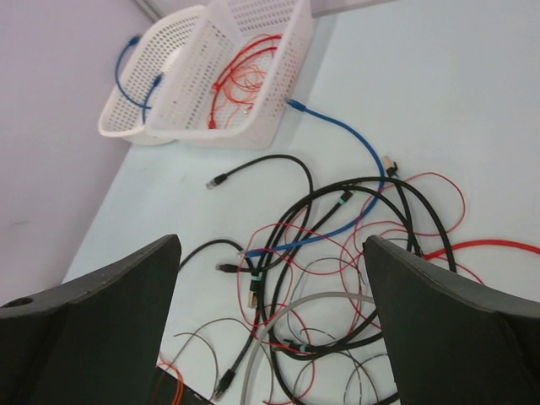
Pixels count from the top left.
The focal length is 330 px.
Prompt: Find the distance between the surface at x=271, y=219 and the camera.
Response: 51.1 cm

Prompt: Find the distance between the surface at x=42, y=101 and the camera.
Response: 69.5 cm

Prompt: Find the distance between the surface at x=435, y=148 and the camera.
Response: 42.5 cm

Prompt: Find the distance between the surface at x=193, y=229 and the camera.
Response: 58.7 cm

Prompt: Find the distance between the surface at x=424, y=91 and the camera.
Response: 46.8 cm

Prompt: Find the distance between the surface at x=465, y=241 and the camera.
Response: 36.6 cm

